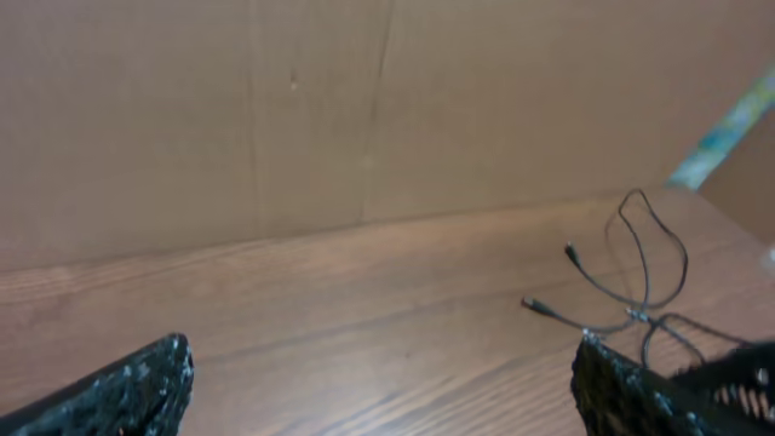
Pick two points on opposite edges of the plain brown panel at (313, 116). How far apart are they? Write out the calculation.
True span ~ 13.1 cm
Endpoints: (257, 116), (368, 116)
Apparent span = 368 - 257 = 111 px
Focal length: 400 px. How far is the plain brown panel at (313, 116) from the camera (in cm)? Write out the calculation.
Depth = focal length * true span / apparent span = 400 * 13.1 / 111 = 47.2 cm
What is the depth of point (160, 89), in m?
0.392
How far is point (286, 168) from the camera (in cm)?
50.4
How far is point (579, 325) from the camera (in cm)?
53.7
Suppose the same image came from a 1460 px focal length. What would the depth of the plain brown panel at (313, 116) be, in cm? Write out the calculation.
Depth = focal length * true span / apparent span = 1460 * 13.1 / 111 = 172.3 cm
